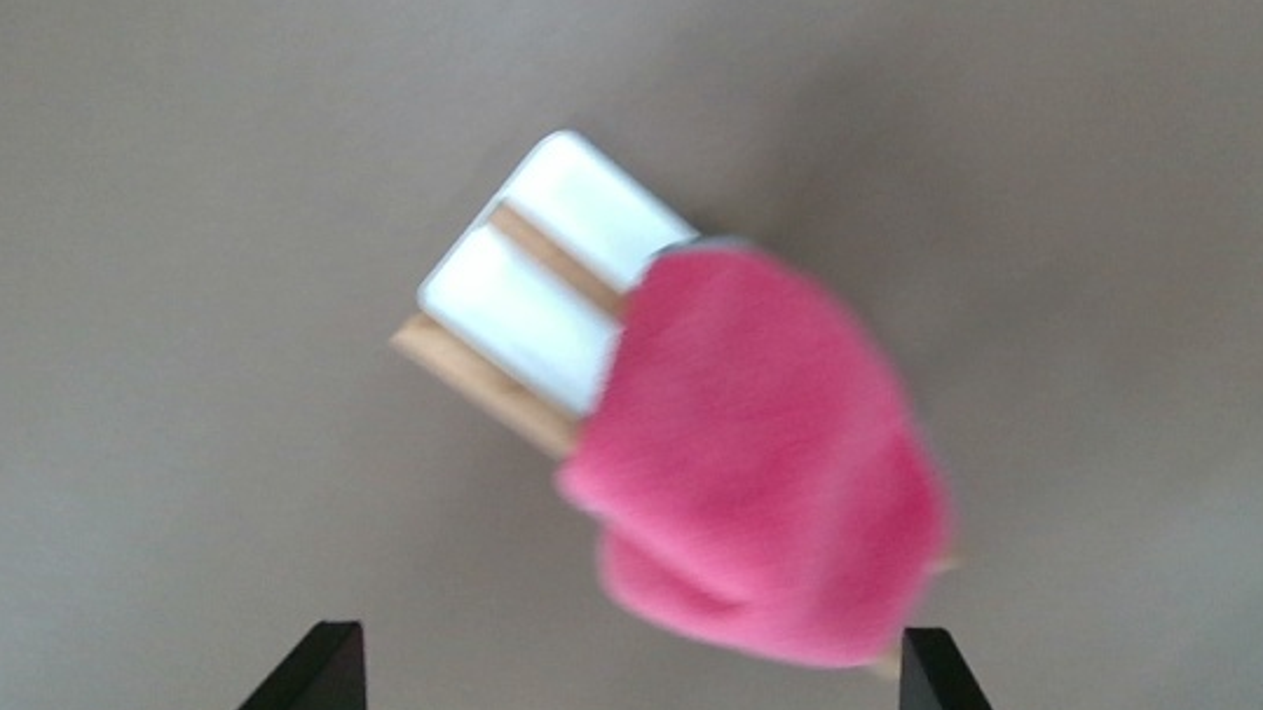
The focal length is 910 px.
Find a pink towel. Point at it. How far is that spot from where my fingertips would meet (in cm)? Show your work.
Where the fingertips would meet: pixel (639, 644), depth ≈ 16.4 cm
Pink towel: pixel (760, 479), depth ≈ 32.7 cm
Ahead = object depth - fingertip depth = 32.7 - 16.4 = 16.3 cm
Right of the fingertips ≈ 3.3 cm
Down from the fingertips ≈ 0.2 cm
Straight-line distance = sqrt(ahead^2 + right^2 + down^2) = sqrt(16.3^2 + 3.3^2 + 0.2^2) = 16.6 cm
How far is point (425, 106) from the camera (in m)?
0.398
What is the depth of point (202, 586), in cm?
45.2
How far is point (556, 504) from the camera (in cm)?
45.9
